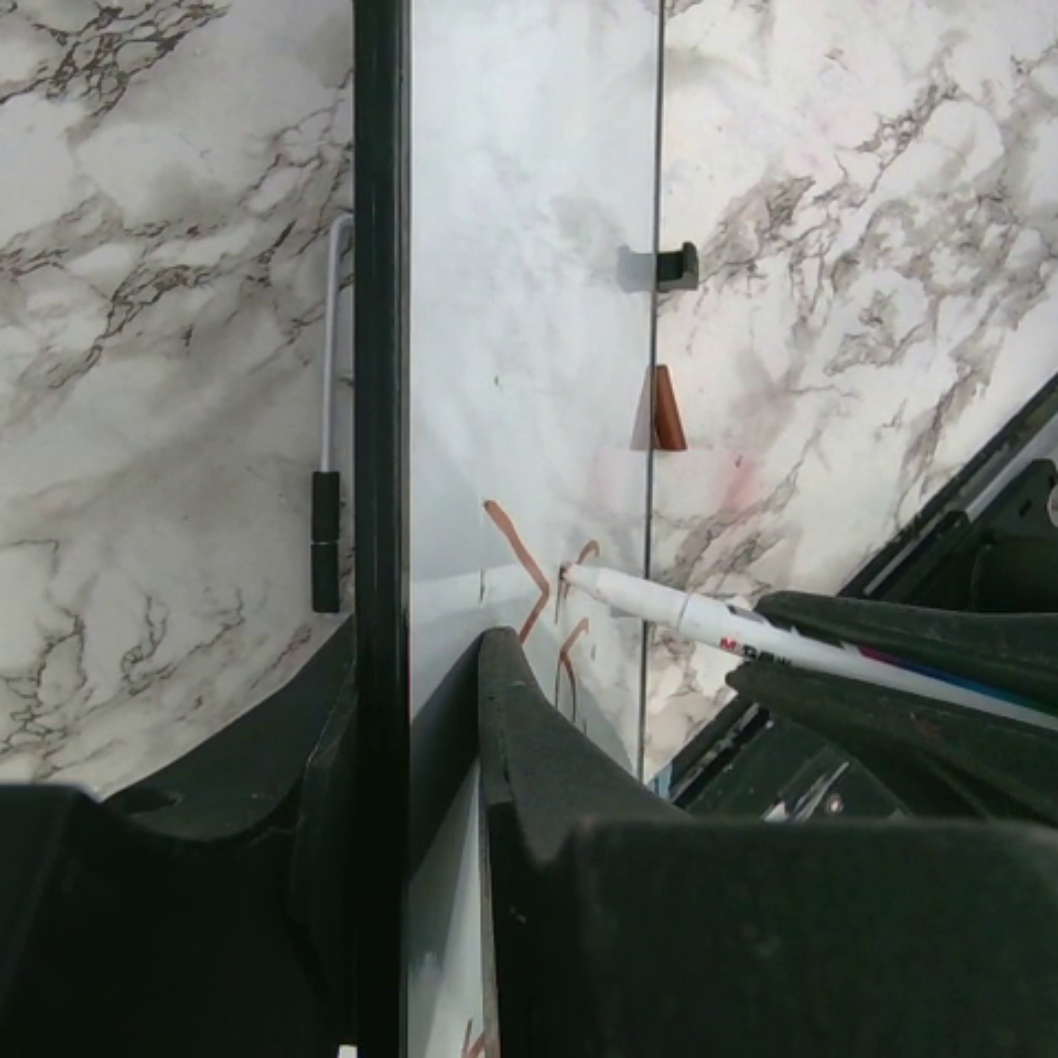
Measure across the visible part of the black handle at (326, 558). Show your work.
Real span ≈ 5.3 cm
Endpoints: (326, 472), (326, 611)
Span in pixels = 611 − 472 = 139 px
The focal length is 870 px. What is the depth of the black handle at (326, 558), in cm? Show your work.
Distance from the camera = focal length × real span / span in pixels = 870 × 5.3 / 139 = 33.2 cm
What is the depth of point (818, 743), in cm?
49.2
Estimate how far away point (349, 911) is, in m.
0.104
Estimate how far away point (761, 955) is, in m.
0.031
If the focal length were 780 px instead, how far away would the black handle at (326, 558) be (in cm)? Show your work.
Distance from the camera = focal length × real span / span in pixels = 780 × 5.3 / 139 = 29.7 cm
